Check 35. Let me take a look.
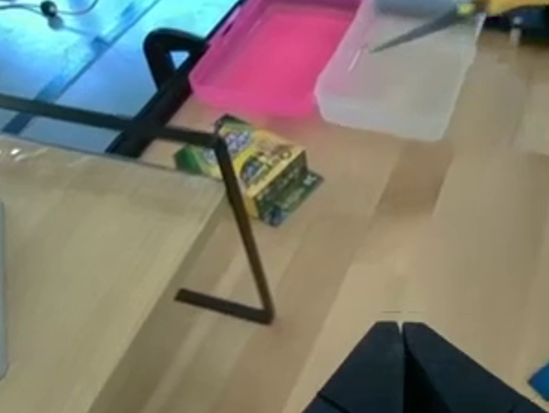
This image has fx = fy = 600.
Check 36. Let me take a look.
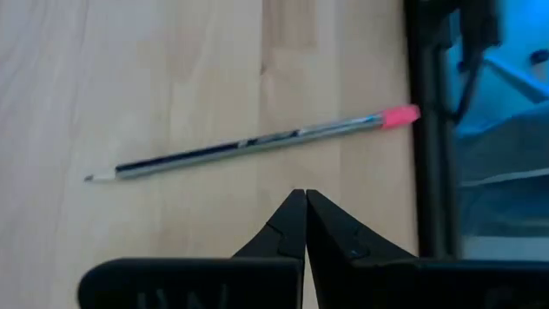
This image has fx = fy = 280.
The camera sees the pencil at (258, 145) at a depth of 15.3 cm.
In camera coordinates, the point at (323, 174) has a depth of 15.9 cm.
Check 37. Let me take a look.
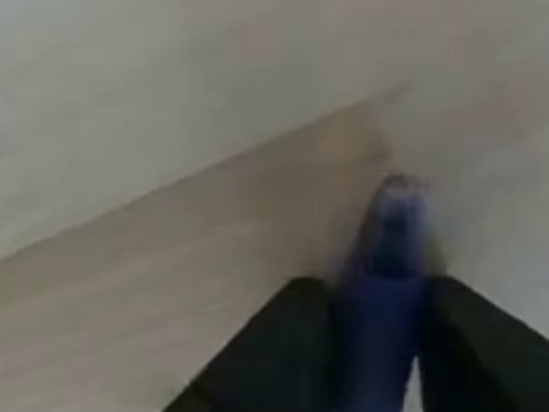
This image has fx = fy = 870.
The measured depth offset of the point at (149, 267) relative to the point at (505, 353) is 2.9 cm.
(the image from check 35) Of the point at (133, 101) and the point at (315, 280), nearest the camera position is the point at (315, 280).
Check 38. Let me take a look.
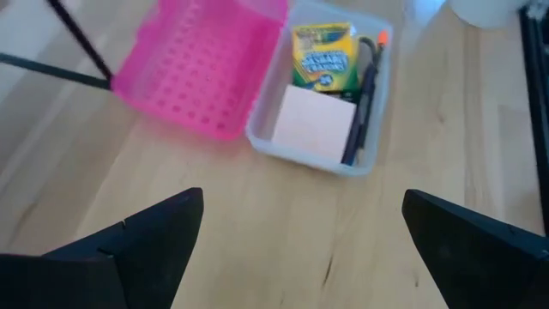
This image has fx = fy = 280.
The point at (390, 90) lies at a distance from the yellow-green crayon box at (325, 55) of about 10.3 cm.
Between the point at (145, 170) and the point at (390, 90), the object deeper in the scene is the point at (390, 90).
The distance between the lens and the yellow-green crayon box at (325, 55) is 31.9 cm.
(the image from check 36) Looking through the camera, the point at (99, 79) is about 14.7 cm away.
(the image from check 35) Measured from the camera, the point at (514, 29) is 65.5 cm away.
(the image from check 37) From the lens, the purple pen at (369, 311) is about 10.1 cm away.
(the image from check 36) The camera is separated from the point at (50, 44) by 14.6 cm.
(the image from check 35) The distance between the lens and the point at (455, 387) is 7.5 cm.
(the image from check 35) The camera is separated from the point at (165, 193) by 34.8 cm.
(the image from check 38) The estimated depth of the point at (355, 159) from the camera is 30.2 cm.
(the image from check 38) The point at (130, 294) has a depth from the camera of 6.7 cm.
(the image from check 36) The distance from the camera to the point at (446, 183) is 16.7 cm.
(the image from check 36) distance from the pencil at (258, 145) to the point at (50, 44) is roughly 11.9 cm
